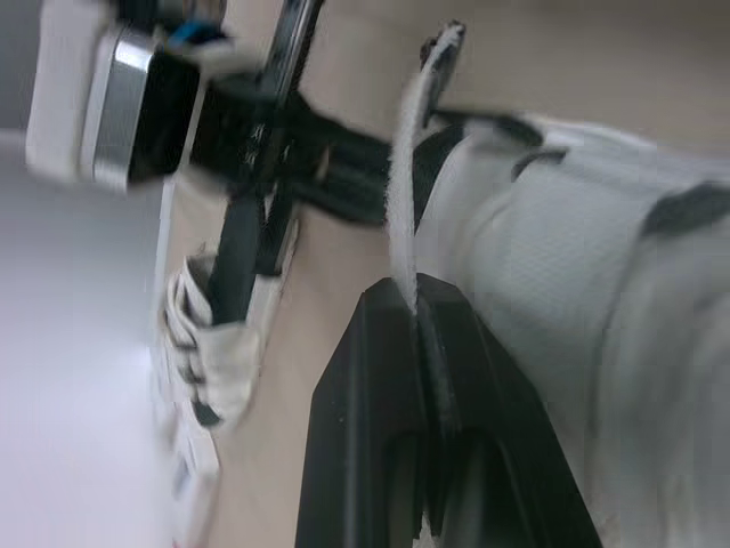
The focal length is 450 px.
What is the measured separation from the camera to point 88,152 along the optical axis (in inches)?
4.82

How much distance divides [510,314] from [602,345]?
0.065ft

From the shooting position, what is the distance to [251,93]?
16.3cm

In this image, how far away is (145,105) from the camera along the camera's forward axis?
0.403 ft

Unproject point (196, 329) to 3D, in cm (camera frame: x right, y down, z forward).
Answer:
(-12.8, 4.2, 33.5)

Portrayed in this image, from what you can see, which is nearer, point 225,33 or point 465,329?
point 465,329

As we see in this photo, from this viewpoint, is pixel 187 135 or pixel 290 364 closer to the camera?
pixel 187 135

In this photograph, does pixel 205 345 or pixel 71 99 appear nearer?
pixel 71 99

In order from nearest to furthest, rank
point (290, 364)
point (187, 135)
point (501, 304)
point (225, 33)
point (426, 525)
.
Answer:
point (426, 525)
point (501, 304)
point (187, 135)
point (225, 33)
point (290, 364)

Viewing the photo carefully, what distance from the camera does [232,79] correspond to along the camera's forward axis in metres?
0.165

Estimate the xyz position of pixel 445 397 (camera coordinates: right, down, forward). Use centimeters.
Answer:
(1.1, 1.7, 6.0)

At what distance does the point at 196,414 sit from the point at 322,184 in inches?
10.80

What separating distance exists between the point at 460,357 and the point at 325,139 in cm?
12.6

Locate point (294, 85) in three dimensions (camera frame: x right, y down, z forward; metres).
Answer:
(-0.028, -0.073, 0.174)

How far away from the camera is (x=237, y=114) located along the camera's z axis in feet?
0.534

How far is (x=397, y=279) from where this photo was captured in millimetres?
80

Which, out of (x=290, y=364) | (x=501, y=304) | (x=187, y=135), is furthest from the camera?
(x=290, y=364)

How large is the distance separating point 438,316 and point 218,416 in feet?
1.104

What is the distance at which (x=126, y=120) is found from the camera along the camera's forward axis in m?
0.121

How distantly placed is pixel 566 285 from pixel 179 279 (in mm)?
352

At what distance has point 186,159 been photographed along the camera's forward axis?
16.2 centimetres

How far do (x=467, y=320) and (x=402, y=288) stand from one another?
0.013 meters

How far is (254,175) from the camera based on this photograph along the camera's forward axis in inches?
6.61
